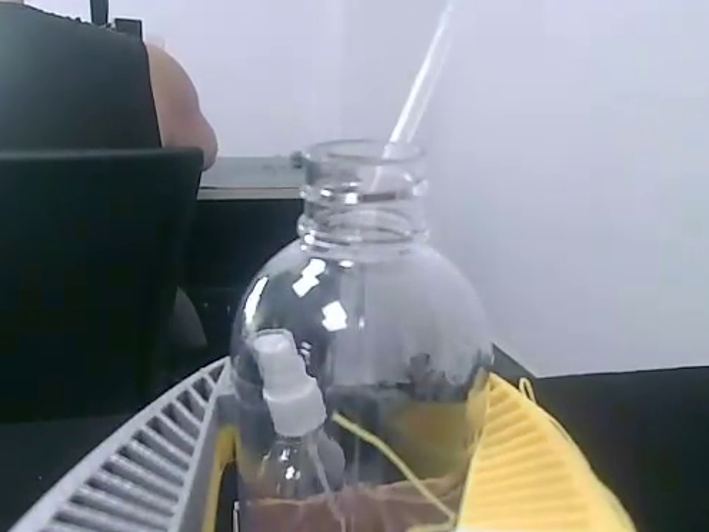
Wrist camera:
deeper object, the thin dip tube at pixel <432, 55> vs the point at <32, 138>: the thin dip tube at pixel <432, 55>
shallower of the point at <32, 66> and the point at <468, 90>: the point at <32, 66>
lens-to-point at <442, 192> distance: 64.8 inches
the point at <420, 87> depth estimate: 66.9 inches
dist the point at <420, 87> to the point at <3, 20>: 46.7 inches
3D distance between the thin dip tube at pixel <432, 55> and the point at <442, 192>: 13.7 inches
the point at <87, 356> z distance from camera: 25.7 inches
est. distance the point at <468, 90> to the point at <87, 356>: 43.8 inches
